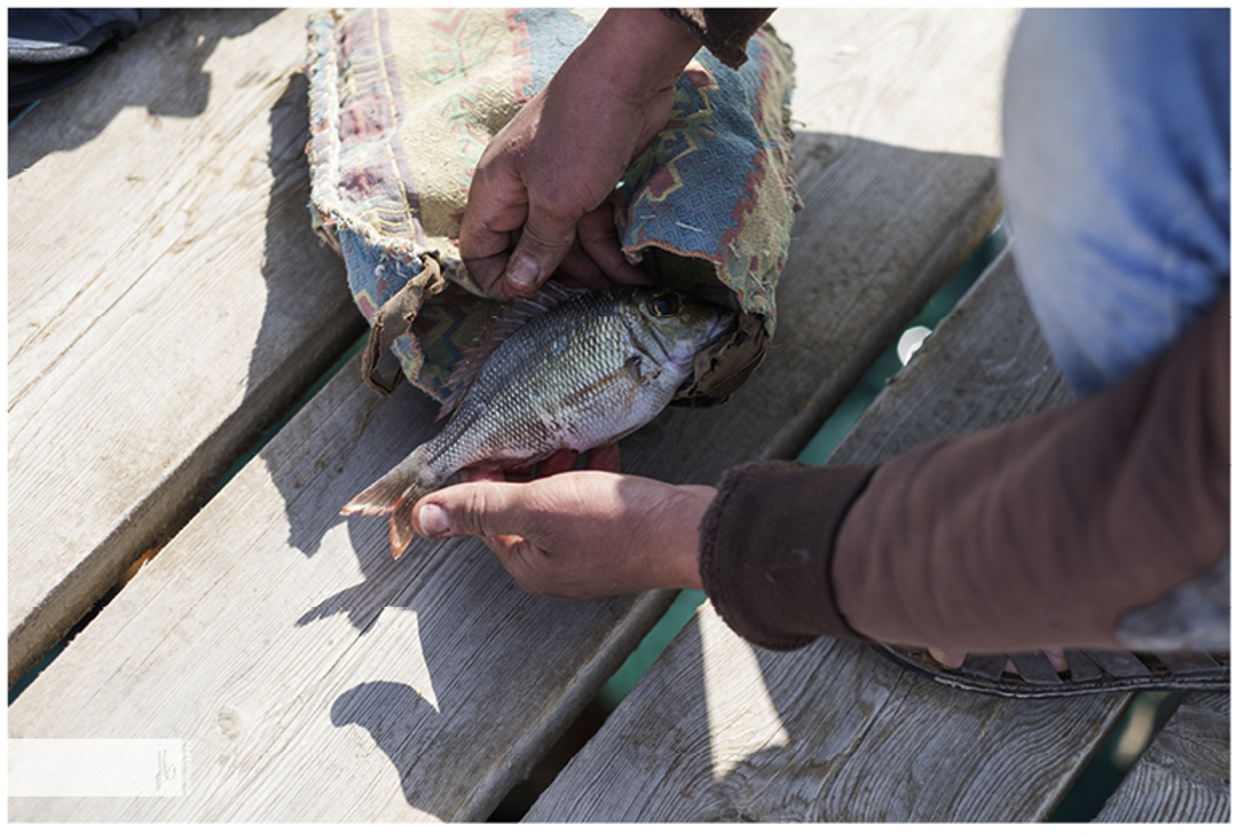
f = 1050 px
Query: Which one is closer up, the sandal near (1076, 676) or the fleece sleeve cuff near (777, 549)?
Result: fleece sleeve cuff
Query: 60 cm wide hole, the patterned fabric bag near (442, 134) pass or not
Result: yes
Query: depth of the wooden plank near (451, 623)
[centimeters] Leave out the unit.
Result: 70.9
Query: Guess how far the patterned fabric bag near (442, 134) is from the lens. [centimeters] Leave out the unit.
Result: 74.5
